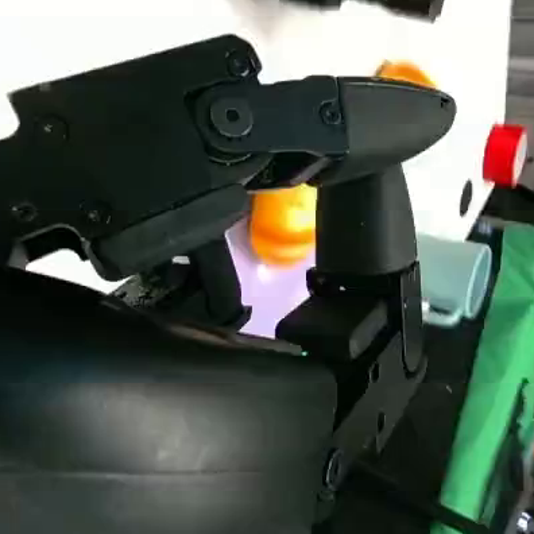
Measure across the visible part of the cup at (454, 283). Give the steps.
True size ≈ 8.8 cm
Opposite edges: (454, 242), (454, 325)
Size in pixels = 325 - 242 = 83 px
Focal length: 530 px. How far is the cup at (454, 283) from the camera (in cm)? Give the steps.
Distance = focal length × true size / size in pixels = 530 × 8.8 / 83 = 56.2 cm
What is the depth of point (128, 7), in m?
0.23
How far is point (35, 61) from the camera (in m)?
0.21
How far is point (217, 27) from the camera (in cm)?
28.1
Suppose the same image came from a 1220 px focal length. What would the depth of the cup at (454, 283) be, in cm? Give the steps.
Distance = focal length × true size / size in pixels = 1220 × 8.8 / 83 = 129.3 cm
